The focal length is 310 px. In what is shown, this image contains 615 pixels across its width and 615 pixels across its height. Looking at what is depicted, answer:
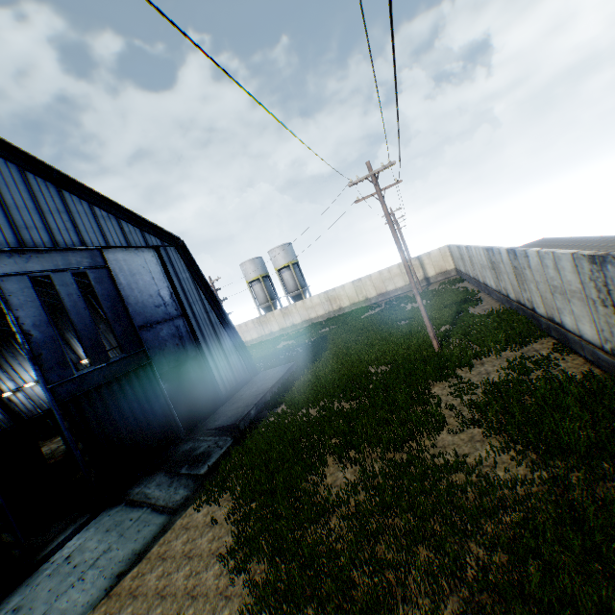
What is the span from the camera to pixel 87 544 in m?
9.88

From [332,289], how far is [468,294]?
62.8 feet

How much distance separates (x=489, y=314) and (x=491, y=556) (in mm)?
14569

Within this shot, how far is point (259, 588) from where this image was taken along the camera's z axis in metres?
6.31

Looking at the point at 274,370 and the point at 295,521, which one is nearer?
the point at 295,521

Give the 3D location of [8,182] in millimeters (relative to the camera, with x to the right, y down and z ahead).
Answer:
(-12328, -5165, 12664)

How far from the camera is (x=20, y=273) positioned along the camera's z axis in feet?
38.7

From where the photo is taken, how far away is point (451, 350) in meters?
14.1

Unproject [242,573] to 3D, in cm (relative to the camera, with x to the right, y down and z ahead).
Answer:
(-153, 626, 725)

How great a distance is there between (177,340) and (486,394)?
15.6m

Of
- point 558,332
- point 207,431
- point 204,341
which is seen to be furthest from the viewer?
point 204,341

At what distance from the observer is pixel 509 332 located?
1391 cm

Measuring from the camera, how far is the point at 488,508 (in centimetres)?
624

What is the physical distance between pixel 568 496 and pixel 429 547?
2.71 meters

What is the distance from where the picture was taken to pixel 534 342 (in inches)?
495

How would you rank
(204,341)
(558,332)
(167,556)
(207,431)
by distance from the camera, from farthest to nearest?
(204,341), (207,431), (558,332), (167,556)

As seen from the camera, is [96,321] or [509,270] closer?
[509,270]

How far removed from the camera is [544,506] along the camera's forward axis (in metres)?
5.84

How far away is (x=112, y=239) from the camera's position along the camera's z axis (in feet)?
53.4

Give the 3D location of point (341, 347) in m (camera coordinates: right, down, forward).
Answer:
(2.53, 2.96, 22.80)

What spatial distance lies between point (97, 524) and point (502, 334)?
17557 mm

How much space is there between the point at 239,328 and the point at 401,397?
123ft

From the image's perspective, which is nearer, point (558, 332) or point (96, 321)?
point (558, 332)
